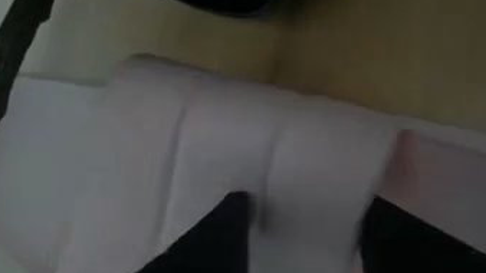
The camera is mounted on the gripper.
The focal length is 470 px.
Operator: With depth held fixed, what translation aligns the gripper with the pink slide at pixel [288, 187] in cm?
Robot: left by 0.4, up by 0.5
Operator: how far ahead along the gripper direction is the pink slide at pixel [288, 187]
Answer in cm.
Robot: 0.7
